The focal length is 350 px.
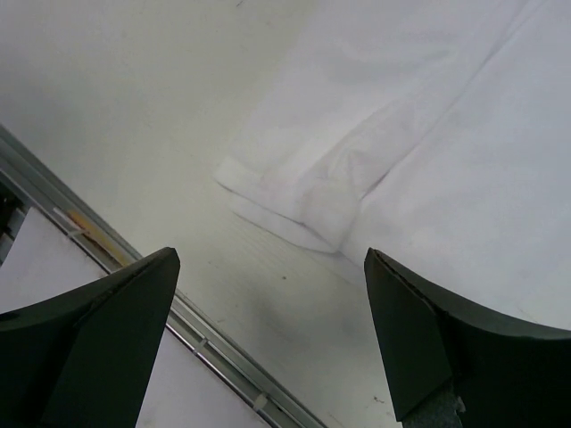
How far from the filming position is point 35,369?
0.213 feet

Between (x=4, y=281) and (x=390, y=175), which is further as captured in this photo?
(x=4, y=281)

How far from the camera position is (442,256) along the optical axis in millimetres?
229

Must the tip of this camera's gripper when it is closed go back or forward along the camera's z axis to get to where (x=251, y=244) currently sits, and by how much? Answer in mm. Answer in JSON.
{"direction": "forward", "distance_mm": 112}

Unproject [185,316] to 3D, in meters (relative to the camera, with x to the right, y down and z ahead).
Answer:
(-0.081, 0.079, 0.281)

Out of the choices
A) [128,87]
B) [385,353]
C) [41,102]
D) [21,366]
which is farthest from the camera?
[41,102]

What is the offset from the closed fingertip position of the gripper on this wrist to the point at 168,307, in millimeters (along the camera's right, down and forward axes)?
(-40, 18, -11)

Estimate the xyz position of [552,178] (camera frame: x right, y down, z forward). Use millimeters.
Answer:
(162, -25, 209)

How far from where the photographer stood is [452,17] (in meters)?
0.215

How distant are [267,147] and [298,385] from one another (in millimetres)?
179

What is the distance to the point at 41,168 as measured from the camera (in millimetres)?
305

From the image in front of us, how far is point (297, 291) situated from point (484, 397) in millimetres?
195

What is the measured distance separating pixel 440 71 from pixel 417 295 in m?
0.180

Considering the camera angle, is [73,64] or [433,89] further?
[73,64]

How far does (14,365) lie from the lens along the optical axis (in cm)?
6.0

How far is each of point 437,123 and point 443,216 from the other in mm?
60

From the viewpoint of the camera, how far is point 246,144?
255mm

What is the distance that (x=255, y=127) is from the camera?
0.252m

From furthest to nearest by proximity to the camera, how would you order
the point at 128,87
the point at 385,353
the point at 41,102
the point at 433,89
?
the point at 41,102 → the point at 128,87 → the point at 433,89 → the point at 385,353

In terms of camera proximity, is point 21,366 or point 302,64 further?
point 302,64

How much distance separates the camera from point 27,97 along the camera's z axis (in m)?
0.301

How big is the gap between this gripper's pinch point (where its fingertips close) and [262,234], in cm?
11.0

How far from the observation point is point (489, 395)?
63mm

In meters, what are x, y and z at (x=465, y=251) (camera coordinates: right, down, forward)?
(0.116, 0.021, 0.225)

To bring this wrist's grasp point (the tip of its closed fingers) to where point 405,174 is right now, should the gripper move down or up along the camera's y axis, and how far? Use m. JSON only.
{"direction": "up", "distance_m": 0.046}

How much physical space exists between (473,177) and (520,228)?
43 mm

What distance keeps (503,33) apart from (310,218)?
0.542 ft
